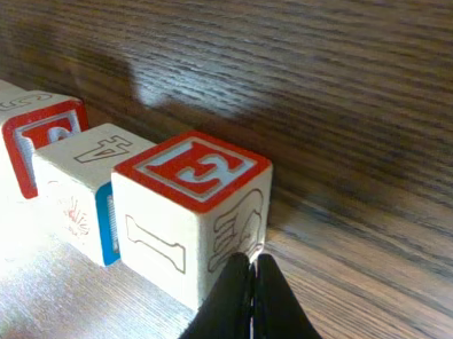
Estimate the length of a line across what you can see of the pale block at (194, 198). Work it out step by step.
Actual size ≈ 4.3 cm
Opposite edges: (143, 274), (231, 145)
Size in the image = sqrt((231 - 143)^2 + (274 - 145)^2) = 156 px
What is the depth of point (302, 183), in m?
0.099
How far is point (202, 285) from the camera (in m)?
0.089
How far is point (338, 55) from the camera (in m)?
0.082
